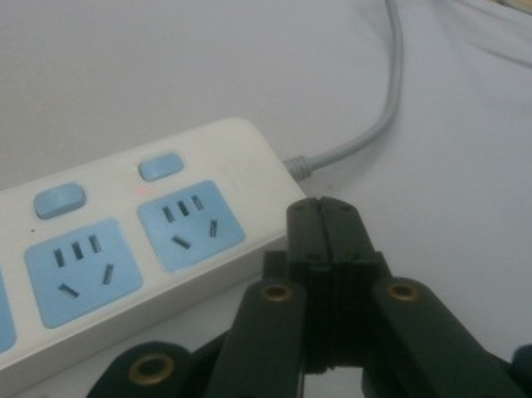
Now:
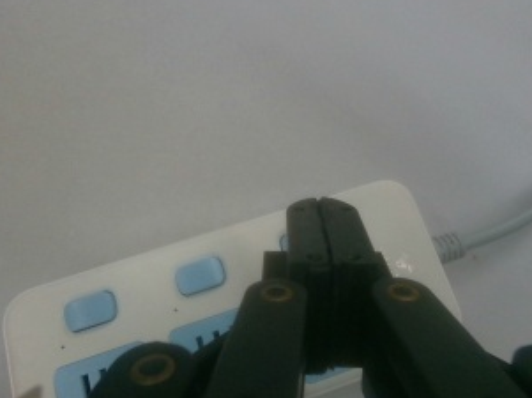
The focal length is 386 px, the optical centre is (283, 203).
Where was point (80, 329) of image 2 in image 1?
out of view
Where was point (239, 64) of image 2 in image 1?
[108, 73]
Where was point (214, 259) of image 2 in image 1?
[75, 186]
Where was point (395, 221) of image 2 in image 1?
[242, 143]
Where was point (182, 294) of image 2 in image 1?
[40, 218]
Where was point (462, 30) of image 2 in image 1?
[293, 40]
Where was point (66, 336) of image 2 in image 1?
out of view
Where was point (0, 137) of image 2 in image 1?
out of view
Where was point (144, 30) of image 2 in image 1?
[18, 56]
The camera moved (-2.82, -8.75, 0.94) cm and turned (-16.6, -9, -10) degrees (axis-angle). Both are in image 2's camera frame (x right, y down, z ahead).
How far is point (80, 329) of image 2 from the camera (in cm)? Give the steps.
In image 1: out of view, so can't triangulate
Depth ≈ 13.9 cm
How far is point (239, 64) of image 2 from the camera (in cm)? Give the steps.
In image 1: (108, 73)
Lens distortion: small
With the camera's turn undone = (108, 73) rotated by (16.6, 9, 10) degrees = (192, -85)
Disparity in y = -85 − 64 = -149 px
Pixels from centre = -85 − 203 = -288 px
Depth = (focal length × move down − pixels from centre × move ahead) ÷ disparity = (386 × (-8.75) − (-288) × 0.94) ÷ (-149) = (-3377.5 − (-270.72)) ÷ (-149) = -3106.78 ÷ (-149) = 20.9 cm
